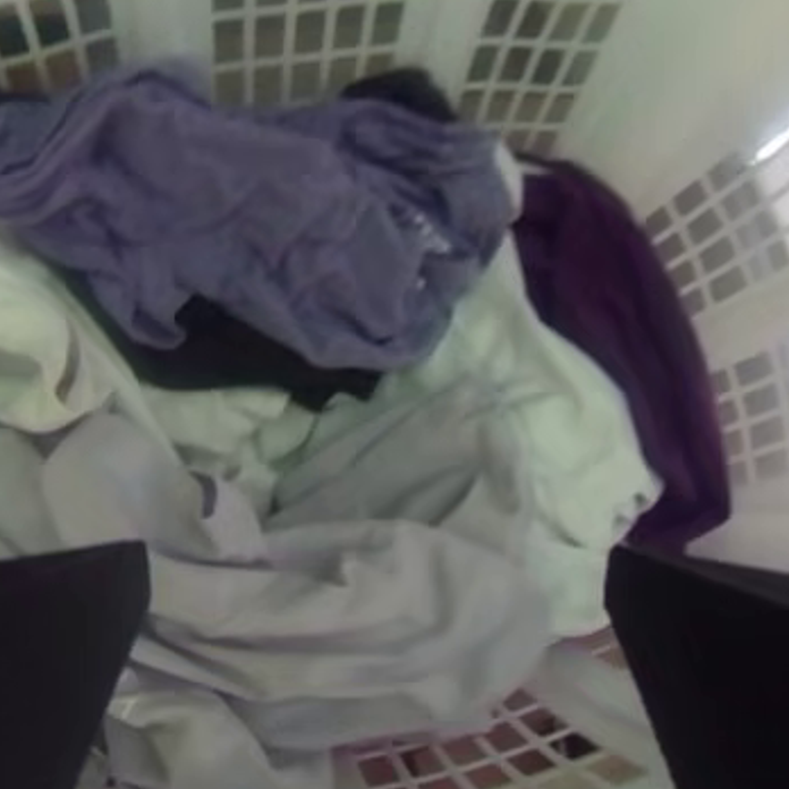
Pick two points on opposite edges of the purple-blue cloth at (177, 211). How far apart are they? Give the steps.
Real span ≈ 12.7 cm
Edges: (154, 350), (199, 86)
Apparent span = √((199 − 154)² + (350 − 86)²) = 268 px
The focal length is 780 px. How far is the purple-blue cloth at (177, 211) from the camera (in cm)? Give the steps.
Depth = focal length × real span ÷ apparent span = 780 × 12.7 ÷ 268 = 37.0 cm
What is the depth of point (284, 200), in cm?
36.1
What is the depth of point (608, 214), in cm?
53.1
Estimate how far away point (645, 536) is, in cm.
47.6
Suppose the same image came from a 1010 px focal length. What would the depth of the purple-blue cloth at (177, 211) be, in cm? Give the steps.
Depth = focal length × real span ÷ apparent span = 1010 × 12.7 ÷ 268 = 47.9 cm
